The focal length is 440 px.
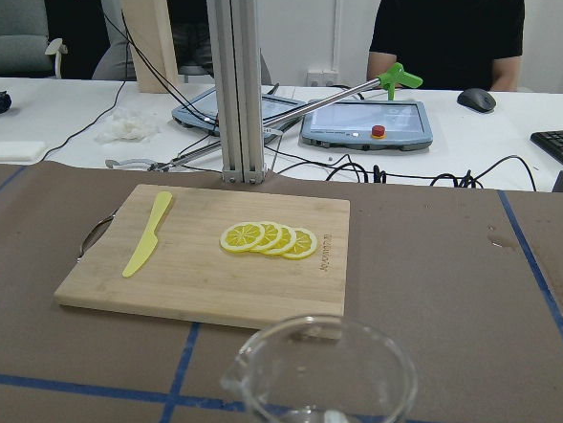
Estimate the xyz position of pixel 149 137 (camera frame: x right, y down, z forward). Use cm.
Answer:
(-32.4, -18.2, 108.7)

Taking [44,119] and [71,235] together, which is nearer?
[71,235]

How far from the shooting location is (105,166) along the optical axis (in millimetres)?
983

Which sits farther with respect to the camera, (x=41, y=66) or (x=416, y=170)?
(x=41, y=66)

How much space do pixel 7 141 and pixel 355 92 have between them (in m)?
0.88

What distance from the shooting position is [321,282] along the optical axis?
20.26 inches

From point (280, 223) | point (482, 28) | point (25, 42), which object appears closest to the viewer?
point (280, 223)

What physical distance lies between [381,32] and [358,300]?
4.078 ft

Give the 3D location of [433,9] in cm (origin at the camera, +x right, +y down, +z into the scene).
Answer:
(48.7, -64.8, 142.1)

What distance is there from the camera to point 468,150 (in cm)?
100.8

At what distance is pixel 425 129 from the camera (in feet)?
3.37

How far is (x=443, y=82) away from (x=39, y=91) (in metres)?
1.30

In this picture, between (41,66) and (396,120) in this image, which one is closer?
(396,120)

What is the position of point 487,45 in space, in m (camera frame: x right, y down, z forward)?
(0.661, -0.534, 1.425)

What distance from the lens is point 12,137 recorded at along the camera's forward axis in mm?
1102

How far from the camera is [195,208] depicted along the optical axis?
63.8cm

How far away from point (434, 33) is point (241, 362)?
1.35 m

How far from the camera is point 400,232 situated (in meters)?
0.61

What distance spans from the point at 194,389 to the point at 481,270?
37.0cm

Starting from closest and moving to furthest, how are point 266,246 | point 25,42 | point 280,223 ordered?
point 266,246
point 280,223
point 25,42

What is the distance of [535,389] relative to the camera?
42.0 cm

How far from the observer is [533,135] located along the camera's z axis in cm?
103.7

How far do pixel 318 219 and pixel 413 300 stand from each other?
169 mm
